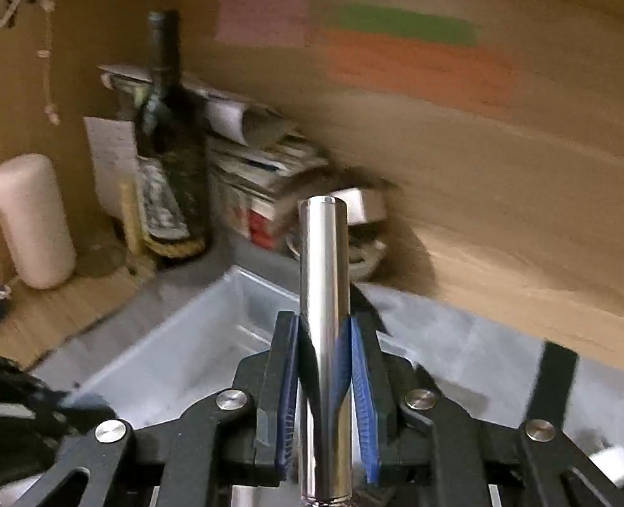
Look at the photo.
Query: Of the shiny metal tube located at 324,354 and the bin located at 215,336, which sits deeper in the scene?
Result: Looks like the bin.
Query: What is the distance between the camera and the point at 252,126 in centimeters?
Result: The camera is 44.4 centimetres from the point at 252,126.
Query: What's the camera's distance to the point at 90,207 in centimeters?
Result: About 48.1 centimetres from the camera.
